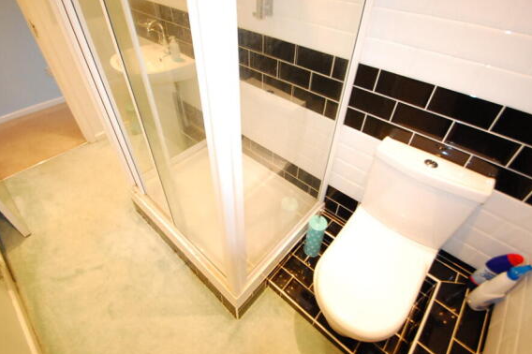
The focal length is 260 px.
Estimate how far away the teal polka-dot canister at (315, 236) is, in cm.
135.6
